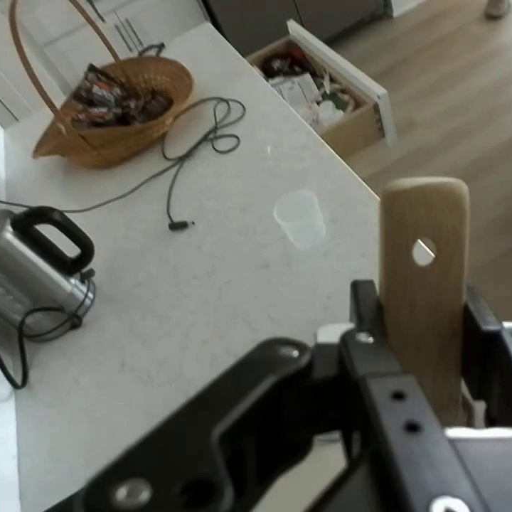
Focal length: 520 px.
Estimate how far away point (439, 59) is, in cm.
259.3
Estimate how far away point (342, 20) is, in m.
2.85
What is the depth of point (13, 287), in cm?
75.4
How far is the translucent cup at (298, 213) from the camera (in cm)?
84.8
